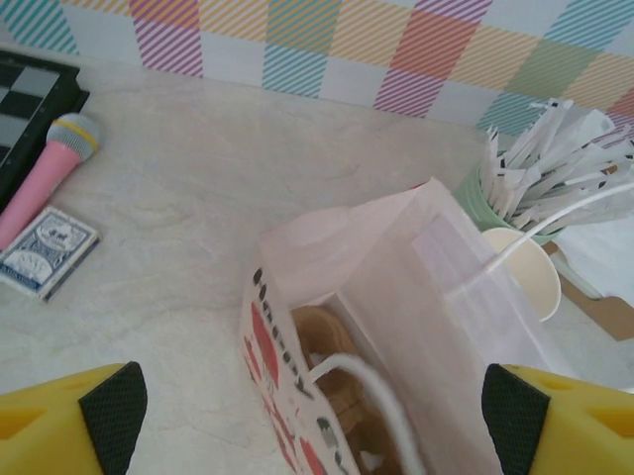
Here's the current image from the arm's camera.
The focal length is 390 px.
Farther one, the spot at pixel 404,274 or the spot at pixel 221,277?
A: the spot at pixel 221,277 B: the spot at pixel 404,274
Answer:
A
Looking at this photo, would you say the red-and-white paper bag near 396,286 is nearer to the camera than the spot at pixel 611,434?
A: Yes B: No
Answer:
B
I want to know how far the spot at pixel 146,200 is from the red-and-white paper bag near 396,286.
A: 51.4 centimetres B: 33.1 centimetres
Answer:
B
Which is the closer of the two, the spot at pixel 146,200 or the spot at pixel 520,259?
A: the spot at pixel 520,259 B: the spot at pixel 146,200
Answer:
A
